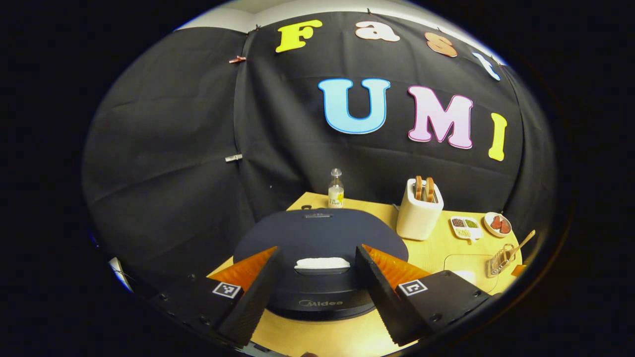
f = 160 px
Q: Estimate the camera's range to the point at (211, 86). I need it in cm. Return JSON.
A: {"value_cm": 53.8}
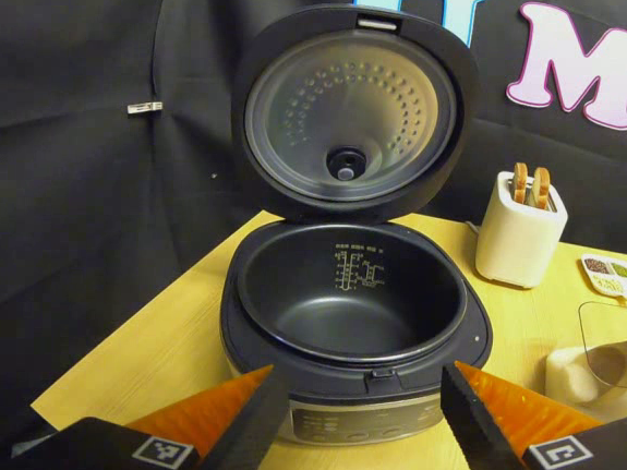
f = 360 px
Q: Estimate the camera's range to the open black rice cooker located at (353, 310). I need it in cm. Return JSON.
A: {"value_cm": 42.0}
